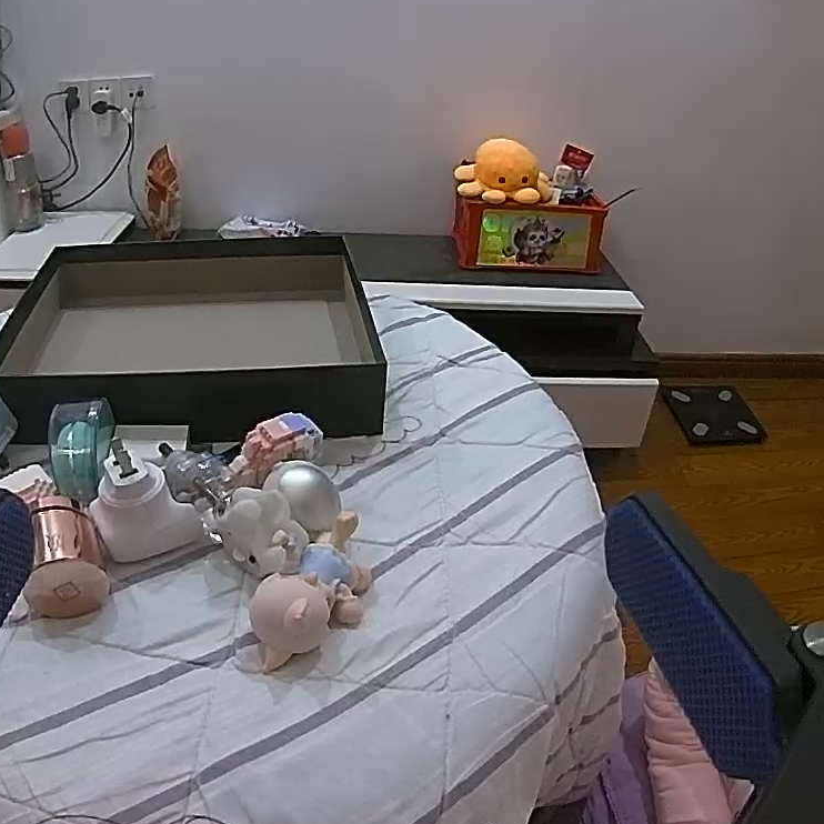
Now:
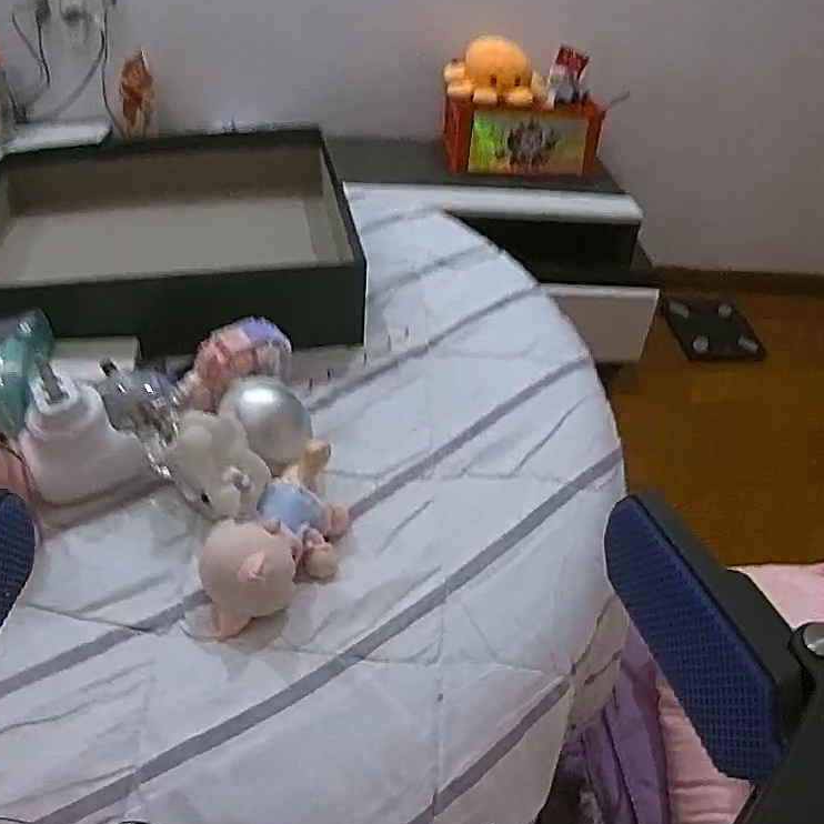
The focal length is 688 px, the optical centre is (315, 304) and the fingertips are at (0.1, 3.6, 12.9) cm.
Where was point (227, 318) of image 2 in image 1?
[269, 411]
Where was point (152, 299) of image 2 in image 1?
[195, 390]
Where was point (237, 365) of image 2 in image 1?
[277, 450]
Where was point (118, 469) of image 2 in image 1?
[178, 534]
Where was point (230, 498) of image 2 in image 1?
[277, 556]
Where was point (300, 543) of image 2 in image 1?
[332, 594]
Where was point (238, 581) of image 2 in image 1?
[283, 622]
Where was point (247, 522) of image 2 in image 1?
[290, 576]
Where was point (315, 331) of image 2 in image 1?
[341, 422]
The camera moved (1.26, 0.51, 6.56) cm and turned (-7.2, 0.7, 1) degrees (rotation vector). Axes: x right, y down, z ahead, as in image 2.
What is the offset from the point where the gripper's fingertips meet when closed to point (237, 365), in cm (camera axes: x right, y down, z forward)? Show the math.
Same point in image 1: (277, 450)
Lens distortion: small
With the camera's turn undone = (277, 450) rotated by (7.2, -0.7, -1) degrees = (271, 362)
Shift in x = 271 - 237 = 34 px
Pixels from centre = 271 - 315 = -44 px
Depth = (focal length * move right - pixels from centre * move ahead) / shift = (688 * 1.26 - (-44) * 6.56) / 34 = (866.88 - (-288.64)) / 34 = 1155.52 / 34 = 34.0 cm
Right of the camera = (x - centre x) * depth / focal length = (237 - 315) * 34.0 / 688 = -3.9 cm
Down from the camera = (y - centre y) * depth / focal length = (365 - 304) * 34.0 / 688 = 3.0 cm
Offset = (right, down, depth) - fingertips = (-3.9, 3.0, 34.0) - (0.1, 3.6, 12.9) = (-4.0, -0.6, 21.1) cm
If I closed now, would that point be between the fingertips? no
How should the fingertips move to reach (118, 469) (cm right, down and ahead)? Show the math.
Same point in image 1: (178, 534)
Lens distortion: small
With the camera's turn undone = (178, 534) rotated by (7.2, -0.7, -1) degrees = (177, 444)
Shift in x = 177 - 118 = 59 px
Pixels from centre = 177 - 315 = -138 px
Depth = (focal length * move right - pixels from centre * move ahead) / shift = (688 * 1.26 - (-138) * 6.56) / 59 = (866.88 - (-905.28)) / 59 = 1772.16 / 59 = 30.0 cm
Right of the camera: about -9.1 cm
Down from the camera: about 7.6 cm
Offset = (right, down, depth) - fingertips = (-9.1, 7.6, 30.0) - (0.1, 3.6, 12.9) = (-9.2, 4.0, 17.1) cm
If I closed now, would that point be between the fingertips? no
